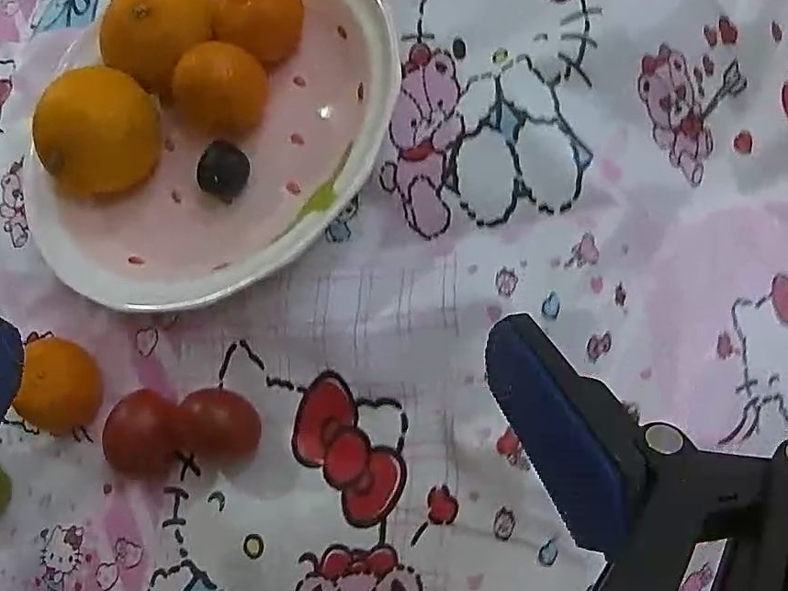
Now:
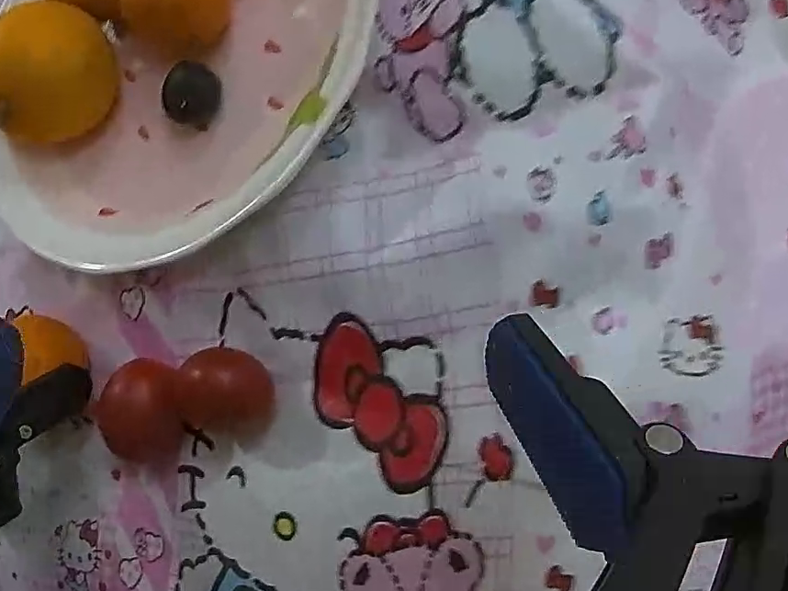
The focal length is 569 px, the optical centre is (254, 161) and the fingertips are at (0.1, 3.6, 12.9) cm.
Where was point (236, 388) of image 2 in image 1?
[227, 424]
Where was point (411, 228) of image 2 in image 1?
[394, 307]
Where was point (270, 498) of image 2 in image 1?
[243, 521]
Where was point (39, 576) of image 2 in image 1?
[18, 572]
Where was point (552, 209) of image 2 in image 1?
[512, 303]
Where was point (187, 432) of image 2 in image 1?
[178, 458]
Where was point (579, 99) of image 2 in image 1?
[547, 215]
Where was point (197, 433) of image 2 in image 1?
[186, 460]
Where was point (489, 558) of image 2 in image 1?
[427, 590]
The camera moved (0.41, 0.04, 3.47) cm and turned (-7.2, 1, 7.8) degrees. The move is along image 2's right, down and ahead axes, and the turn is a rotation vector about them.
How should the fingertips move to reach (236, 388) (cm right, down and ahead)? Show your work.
Match in image 1: (227, 424)
Lens distortion: too large to triangulate
Depth by eye ≈ 16.7 cm
Right of the camera ≈ -0.6 cm
Down from the camera ≈ 7.1 cm
Offset = (right, down, depth) − fingertips = (-0.6, 7.1, 16.7) − (0.1, 3.6, 12.9) = (-0.7, 3.5, 3.8) cm
Between the fingers? no
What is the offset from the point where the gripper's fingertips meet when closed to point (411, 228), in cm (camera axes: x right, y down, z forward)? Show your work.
Match in image 1: (394, 307)
Lens distortion: too large to triangulate
Depth by eye ≈ 16.3 cm
Right of the camera ≈ 4.7 cm
Down from the camera ≈ 2.0 cm
Offset = (right, down, depth) − fingertips = (4.7, 2.0, 16.3) − (0.1, 3.6, 12.9) = (4.6, -1.6, 3.4) cm
Between the fingers? no
